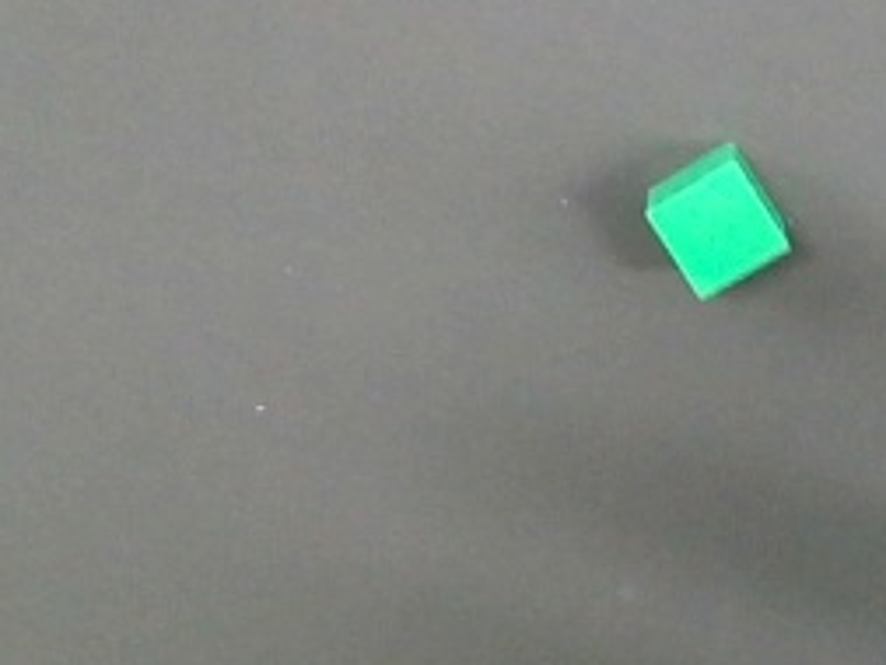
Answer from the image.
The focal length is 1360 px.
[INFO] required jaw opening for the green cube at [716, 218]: 1.5 inches
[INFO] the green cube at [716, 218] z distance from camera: 18.0 inches
